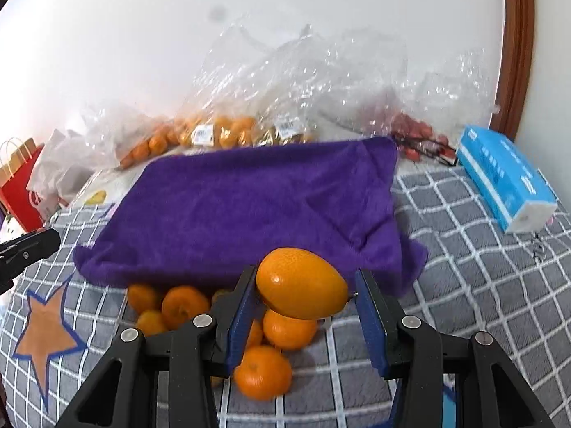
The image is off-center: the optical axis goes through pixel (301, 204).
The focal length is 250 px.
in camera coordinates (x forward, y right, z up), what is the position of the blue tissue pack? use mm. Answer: (205, 231, 17)
